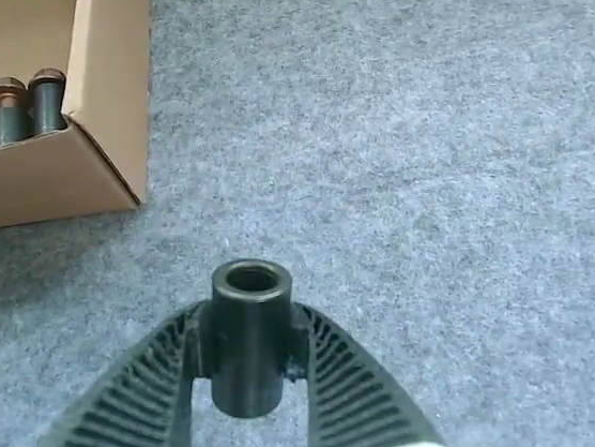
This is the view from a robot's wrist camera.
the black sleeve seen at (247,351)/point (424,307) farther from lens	point (424,307)
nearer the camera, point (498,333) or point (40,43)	point (498,333)
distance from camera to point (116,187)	7.7 in
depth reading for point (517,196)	8.1 in
